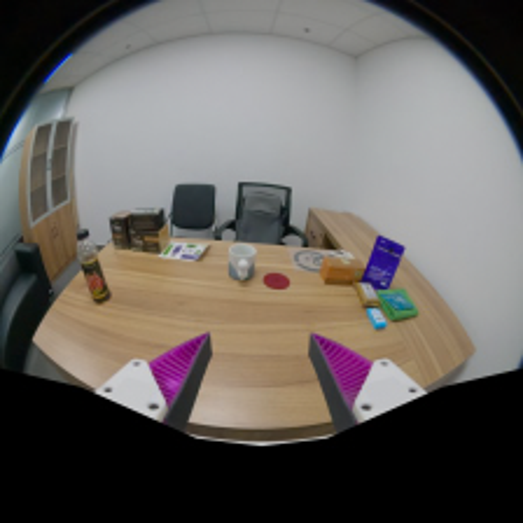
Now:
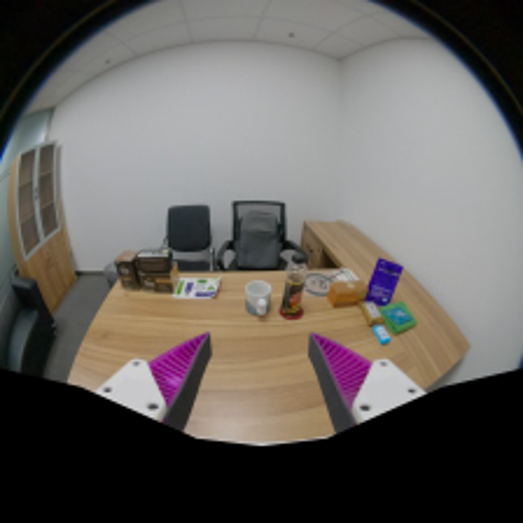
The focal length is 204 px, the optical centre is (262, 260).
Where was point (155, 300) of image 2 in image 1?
[141, 257]
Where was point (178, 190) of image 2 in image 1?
[187, 169]
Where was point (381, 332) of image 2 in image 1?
[376, 316]
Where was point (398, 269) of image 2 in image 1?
[399, 250]
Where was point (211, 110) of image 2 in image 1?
[225, 95]
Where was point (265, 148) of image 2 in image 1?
[276, 134]
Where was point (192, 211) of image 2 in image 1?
[198, 189]
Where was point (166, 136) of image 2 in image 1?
[180, 117]
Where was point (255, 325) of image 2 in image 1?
[235, 289]
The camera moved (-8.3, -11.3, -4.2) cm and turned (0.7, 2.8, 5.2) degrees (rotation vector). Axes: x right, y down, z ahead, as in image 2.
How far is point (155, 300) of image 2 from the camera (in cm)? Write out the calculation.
Same point in image 1: (141, 257)
Lens distortion: too large to triangulate
Depth by eye ≈ 72.0 cm
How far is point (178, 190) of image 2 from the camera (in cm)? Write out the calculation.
Same point in image 1: (187, 169)
Lens distortion: too large to triangulate
Depth by eye ≈ 172.2 cm
